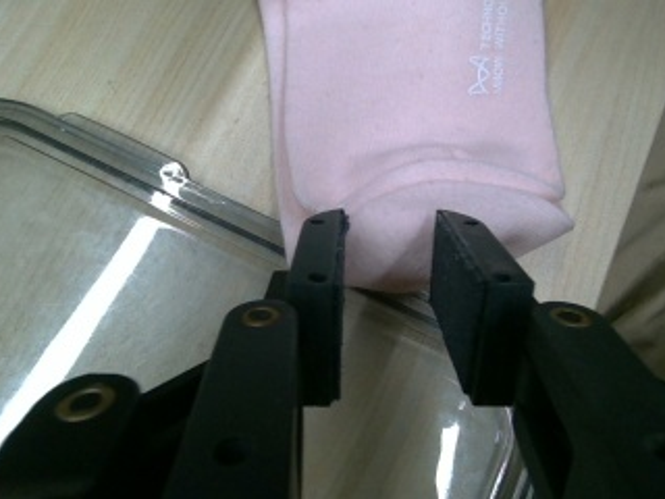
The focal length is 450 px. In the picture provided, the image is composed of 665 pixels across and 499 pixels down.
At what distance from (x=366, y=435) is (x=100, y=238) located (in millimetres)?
94

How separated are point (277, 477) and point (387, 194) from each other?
7.2 centimetres

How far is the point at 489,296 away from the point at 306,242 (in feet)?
0.12

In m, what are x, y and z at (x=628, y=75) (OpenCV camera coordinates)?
(0.099, -0.058, 0.144)

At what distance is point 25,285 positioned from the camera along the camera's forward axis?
131mm

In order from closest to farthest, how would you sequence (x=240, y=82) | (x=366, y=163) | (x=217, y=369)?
(x=217, y=369)
(x=366, y=163)
(x=240, y=82)

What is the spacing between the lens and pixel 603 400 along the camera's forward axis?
0.175 ft

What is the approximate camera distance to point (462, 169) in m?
0.11

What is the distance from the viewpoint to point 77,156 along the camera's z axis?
0.14 meters

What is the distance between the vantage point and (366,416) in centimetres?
12.4

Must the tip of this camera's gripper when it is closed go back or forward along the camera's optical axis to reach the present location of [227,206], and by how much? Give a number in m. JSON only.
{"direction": "forward", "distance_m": 0.023}

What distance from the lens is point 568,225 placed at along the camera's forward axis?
0.10 meters

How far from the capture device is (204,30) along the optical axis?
5.75 inches

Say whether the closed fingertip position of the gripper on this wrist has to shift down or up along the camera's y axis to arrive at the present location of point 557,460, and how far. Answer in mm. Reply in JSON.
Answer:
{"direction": "down", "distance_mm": 28}

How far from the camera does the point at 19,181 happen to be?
0.14m

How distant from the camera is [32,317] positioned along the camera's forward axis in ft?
0.43

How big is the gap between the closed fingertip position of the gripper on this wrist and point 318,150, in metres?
0.04

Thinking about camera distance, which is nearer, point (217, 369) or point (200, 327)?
point (217, 369)

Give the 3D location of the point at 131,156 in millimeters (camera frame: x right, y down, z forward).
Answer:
(-59, -27, 137)

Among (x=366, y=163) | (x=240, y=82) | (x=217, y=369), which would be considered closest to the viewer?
(x=217, y=369)

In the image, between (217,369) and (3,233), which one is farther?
(3,233)

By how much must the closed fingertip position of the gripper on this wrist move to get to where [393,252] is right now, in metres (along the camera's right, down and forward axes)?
(-0.002, -0.001, -0.005)

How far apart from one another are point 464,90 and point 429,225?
0.05 meters

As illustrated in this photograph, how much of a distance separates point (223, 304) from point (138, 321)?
0.078 ft

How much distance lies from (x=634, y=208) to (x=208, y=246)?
0.523 ft

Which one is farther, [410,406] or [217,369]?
[410,406]

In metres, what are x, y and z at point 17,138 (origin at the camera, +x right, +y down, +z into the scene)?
(-0.093, -0.033, 0.138)
